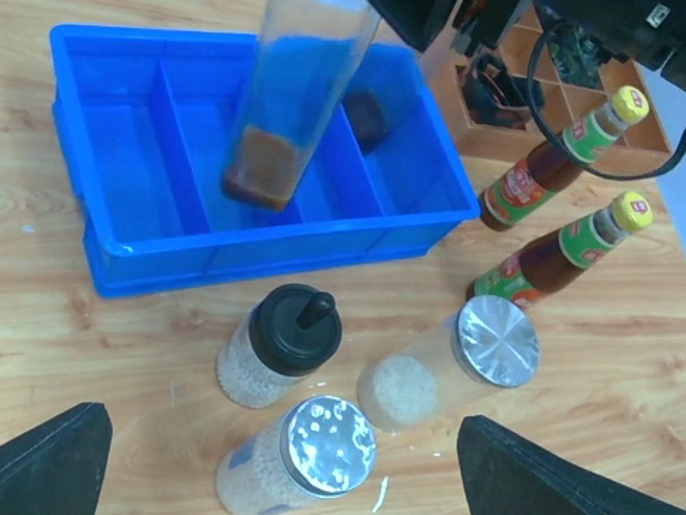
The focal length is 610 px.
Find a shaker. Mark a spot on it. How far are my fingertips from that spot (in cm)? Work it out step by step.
Where the fingertips would meet: pixel (280, 421), depth ≈ 14.9 cm
Shaker: pixel (308, 459), depth ≈ 34.2 cm
Ahead = object depth − fingertip depth = 34.2 − 14.9 = 19.3 cm
Right of the fingertips ≈ 1.5 cm
Down from the fingertips ≈ 4.5 cm
Straight-line distance = √(ahead² + right² + down²) = √(19.3² + 1.5² + 4.5²) = 19.9 cm
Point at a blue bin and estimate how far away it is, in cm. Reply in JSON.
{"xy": [150, 83], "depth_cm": 53.4}
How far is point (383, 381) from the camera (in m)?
0.510
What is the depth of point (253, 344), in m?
0.421
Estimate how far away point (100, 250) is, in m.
0.413
